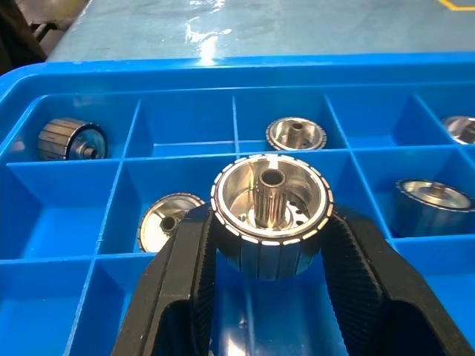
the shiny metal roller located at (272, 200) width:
3.2 cm
